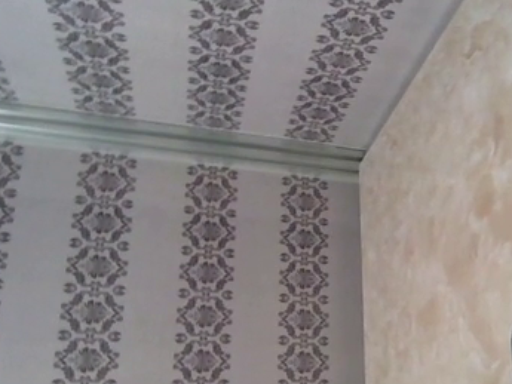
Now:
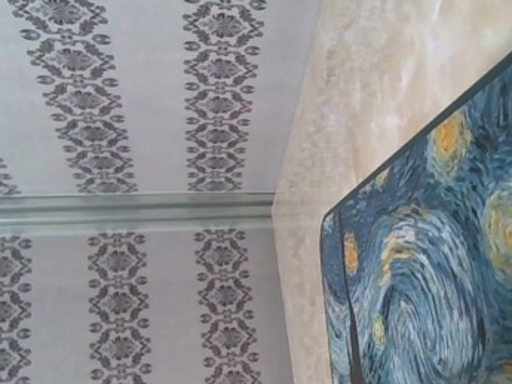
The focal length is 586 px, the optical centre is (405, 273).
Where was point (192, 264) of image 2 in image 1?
[278, 206]
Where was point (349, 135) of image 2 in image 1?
[492, 106]
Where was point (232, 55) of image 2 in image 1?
[368, 16]
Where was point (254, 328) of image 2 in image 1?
[327, 273]
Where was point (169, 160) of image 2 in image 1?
[277, 105]
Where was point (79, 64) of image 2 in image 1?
[231, 4]
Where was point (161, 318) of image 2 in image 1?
[244, 250]
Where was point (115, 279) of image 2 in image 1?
[207, 208]
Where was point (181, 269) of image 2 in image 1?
[267, 208]
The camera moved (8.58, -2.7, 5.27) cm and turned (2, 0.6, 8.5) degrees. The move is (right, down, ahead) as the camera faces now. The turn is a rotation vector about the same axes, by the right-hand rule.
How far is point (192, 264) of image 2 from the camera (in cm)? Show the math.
In image 1: (278, 206)
Lens distortion: small
Without the rotation = (278, 206) rotated by (-2, -0.6, -8.5) degrees = (265, 246)
Disparity in x = 265 - 192 = 73 px
Pixels from centre = 265 - 405 = -140 px
Depth = (focal length * move right - pixels from centre * move ahead) / disparity = (586 * 8.58 - (-140) * 5.27) / 73 = (5027.88 - (-737.8)) / 73 = 5765.68 / 73 = 79.0 cm
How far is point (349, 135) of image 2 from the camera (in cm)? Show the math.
In image 1: (492, 106)
Lens distortion: small
Without the rotation = (492, 106) rotated by (-2, -0.6, -8.5) degrees = (461, 118)
Disparity in x = 461 - 349 = 112 px
Pixels from centre = 461 - 405 = 56 px
Depth = (focal length * move right - pixels from centre * move ahead) / disparity = (586 * 8.58 - 56 * 5.27) / 112 = (5027.88 - 295.12) / 112 = 4732.76 / 112 = 42.3 cm
